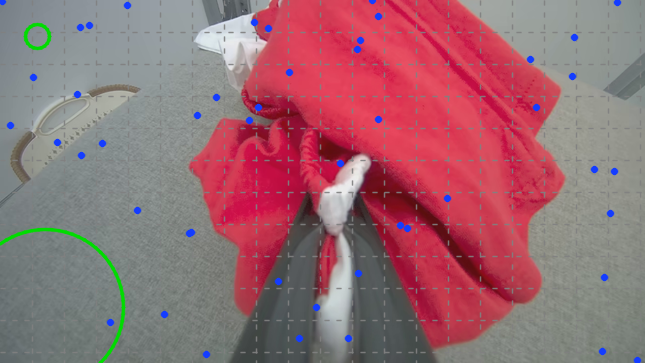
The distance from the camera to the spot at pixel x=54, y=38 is 15 inches.
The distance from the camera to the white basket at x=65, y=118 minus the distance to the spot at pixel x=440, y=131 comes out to 13 inches.
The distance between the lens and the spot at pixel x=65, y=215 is 6 inches.
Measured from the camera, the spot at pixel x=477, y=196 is 3 inches away.
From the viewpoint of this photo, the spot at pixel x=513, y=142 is 4 inches away.
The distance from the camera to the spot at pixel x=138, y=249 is 5 inches.
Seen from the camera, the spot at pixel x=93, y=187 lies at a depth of 6 inches.
